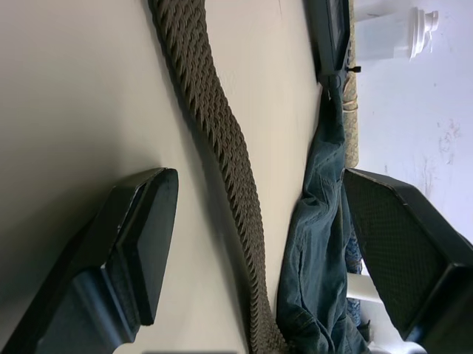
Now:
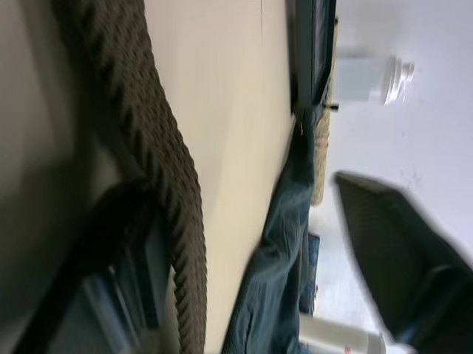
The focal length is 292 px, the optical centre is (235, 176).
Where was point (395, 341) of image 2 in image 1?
on the gripper
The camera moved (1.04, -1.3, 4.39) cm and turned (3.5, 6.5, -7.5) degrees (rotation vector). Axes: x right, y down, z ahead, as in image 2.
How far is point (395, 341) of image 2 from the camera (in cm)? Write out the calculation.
In image 1: it moves with the camera, so can't triangulate
Estimated depth: about 6.6 cm
